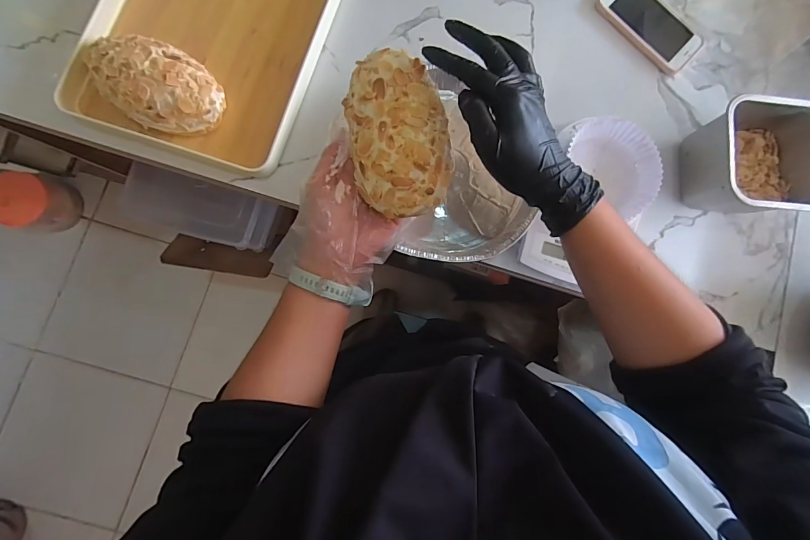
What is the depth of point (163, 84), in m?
0.387
